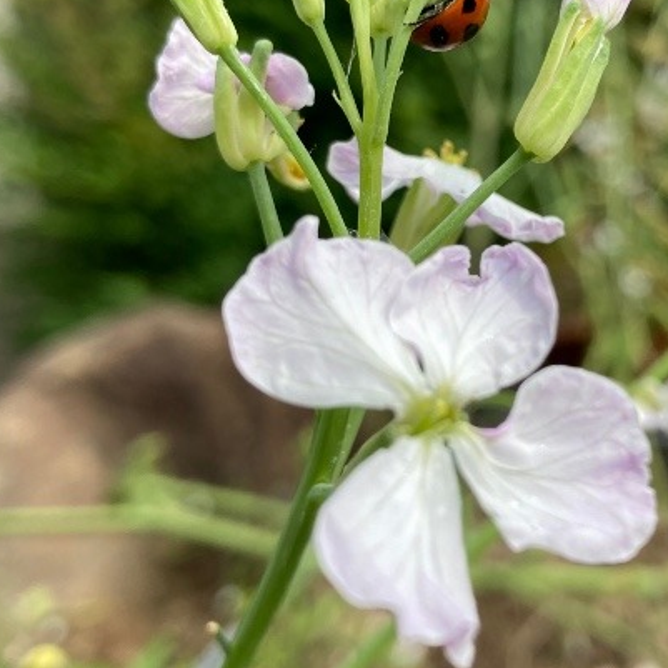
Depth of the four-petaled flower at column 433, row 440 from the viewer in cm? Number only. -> 11.9
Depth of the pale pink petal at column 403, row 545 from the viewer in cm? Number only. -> 11.1
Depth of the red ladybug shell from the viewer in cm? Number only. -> 13.4
